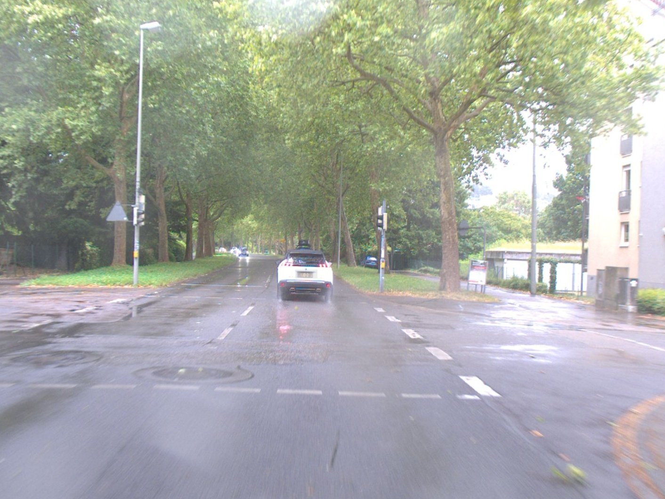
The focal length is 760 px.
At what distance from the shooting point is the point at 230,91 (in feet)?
123

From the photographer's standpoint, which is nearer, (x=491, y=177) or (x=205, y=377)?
(x=205, y=377)

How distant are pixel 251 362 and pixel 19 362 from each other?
10.1 ft

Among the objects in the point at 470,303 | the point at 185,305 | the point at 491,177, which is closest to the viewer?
the point at 185,305

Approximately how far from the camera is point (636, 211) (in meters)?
37.1

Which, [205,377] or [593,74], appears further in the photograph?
[593,74]

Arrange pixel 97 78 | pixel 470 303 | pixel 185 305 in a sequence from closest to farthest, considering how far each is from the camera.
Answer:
pixel 185 305 → pixel 470 303 → pixel 97 78

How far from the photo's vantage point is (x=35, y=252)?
48968mm

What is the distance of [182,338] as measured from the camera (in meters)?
13.1

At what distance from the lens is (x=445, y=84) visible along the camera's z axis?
2766cm

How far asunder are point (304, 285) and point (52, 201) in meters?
29.8

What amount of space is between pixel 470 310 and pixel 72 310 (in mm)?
11510

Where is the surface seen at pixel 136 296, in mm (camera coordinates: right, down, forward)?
(-6104, 1377, 23636)

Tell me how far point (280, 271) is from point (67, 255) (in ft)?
96.8

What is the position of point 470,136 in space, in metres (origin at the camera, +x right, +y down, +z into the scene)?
(5.72, -4.47, 31.63)

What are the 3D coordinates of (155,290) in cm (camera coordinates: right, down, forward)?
(-633, 140, 2712)

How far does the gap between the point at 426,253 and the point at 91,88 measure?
43370mm

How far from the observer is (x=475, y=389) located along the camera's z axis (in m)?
9.06

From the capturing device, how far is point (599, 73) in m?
21.0

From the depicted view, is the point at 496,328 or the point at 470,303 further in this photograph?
the point at 470,303

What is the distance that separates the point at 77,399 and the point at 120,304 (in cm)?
1324

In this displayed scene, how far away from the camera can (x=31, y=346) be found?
11.4 m

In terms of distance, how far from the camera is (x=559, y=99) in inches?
957
